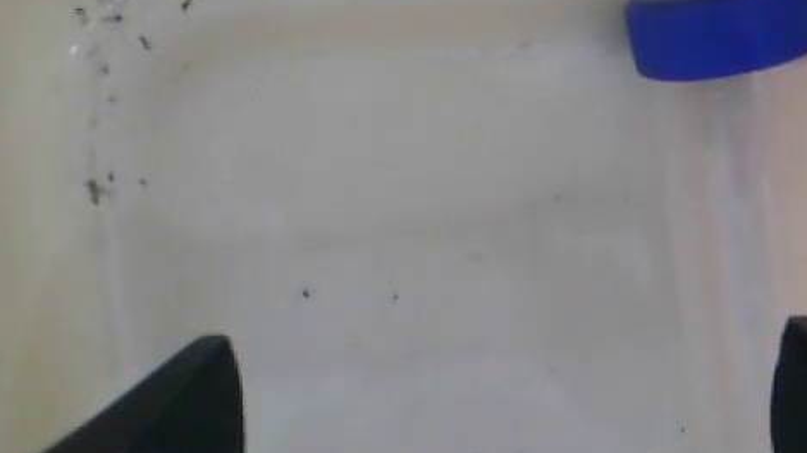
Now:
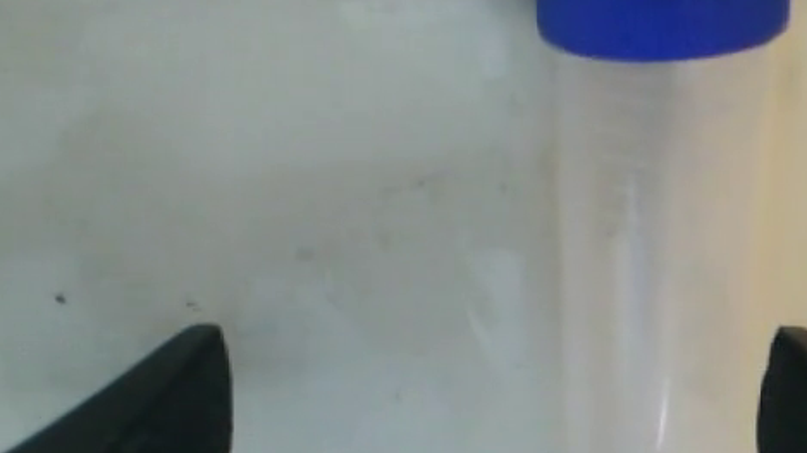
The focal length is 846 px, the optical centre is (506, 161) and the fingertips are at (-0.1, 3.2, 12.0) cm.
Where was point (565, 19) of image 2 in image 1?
[653, 55]
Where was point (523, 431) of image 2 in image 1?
[664, 407]
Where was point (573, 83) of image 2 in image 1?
[667, 104]
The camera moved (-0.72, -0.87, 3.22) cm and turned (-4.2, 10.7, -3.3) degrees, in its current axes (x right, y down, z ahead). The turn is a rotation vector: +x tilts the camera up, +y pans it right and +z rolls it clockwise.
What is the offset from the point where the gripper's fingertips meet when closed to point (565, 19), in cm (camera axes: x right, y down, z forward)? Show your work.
Same point in image 1: (653, 55)
Lens distortion: small
Without the rotation = (653, 55) rotated by (4.2, -10.7, 3.3) degrees = (502, -3)
Shift in x = 502 - 565 = -63 px
Pixels from centre = 502 - 506 = -4 px
Depth = (focal length * move right - pixels from centre * move ahead) / shift = (846 * (-0.72) - (-4) * 3.22) / (-63) = (-609.12 - (-12.88)) / (-63) = -596.24 / (-63) = 9.5 cm
Right of the camera = (x - centre x) * depth / focal length = (565 - 506) * 9.5 / 846 = 0.7 cm
Down from the camera = (y - centre y) * depth / focal length = (19 - 161) * 9.5 / 846 = -1.6 cm
Offset = (right, down, depth) - fingertips = (0.7, -1.6, 9.5) - (-0.1, 3.2, 12.0) = (0.8, -4.8, -2.5) cm
If I closed now, would that point be between the fingertips? no
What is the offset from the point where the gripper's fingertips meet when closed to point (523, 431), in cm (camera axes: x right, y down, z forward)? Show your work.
Same point in image 1: (664, 407)
Lens distortion: small
Without the rotation = (664, 407) rotated by (4.2, -10.7, 3.3) degrees = (491, 342)
Shift in y = 342 - 431 = -89 px
Pixels from centre = 342 - 161 = 181 px
Depth = (focal length * move down - pixels from centre * move ahead) / shift = (846 * (-0.87) - 181 * 3.22) / (-89) = (-736.02 - 582.82) / (-89) = -1318.84 / (-89) = 14.8 cm
Right of the camera = (x - centre x) * depth / focal length = (523 - 506) * 14.8 / 846 = 0.3 cm
Down from the camera = (y - centre y) * depth / focal length = (431 - 161) * 14.8 / 846 = 4.7 cm
Offset = (right, down, depth) - fingertips = (0.3, 4.7, 14.8) - (-0.1, 3.2, 12.0) = (0.4, 1.5, 2.8) cm
If I closed now, would that point be between the fingertips? no
